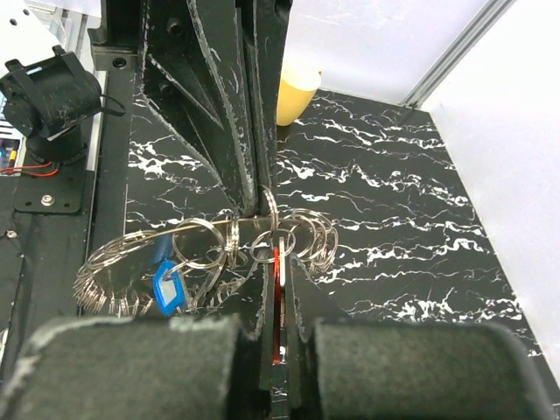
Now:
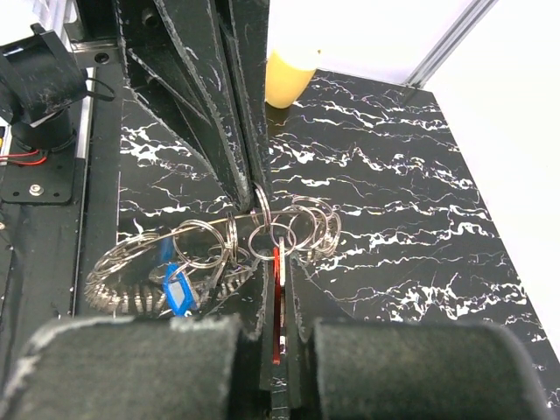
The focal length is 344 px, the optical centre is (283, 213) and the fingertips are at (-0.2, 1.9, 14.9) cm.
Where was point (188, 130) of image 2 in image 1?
[196, 137]
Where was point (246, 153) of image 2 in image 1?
[255, 156]
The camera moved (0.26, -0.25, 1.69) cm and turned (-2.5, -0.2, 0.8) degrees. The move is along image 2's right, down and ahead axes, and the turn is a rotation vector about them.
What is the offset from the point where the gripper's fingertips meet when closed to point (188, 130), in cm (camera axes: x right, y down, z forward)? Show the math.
Match in image 1: (196, 137)
Lens distortion: small
Corrected for the turn = (196, 137) rotated by (2.5, 0.2, -0.8) degrees = (195, 122)
Disparity in y = 122 - 130 = -8 px, too small to triangulate
Depth by eye ≈ 14.9 cm
Right of the camera = (x - centre x) × depth / focal length = (188 - 283) × 14.9 / 344 = -4.1 cm
Down from the camera = (y - centre y) × depth / focal length = (130 - 213) × 14.9 / 344 = -3.6 cm
Offset = (right, down, depth) - fingertips = (-4.1, -3.6, 14.9) - (-0.2, 1.9, 14.9) = (-3.9, -5.5, 0.0) cm
Between the fingers? no
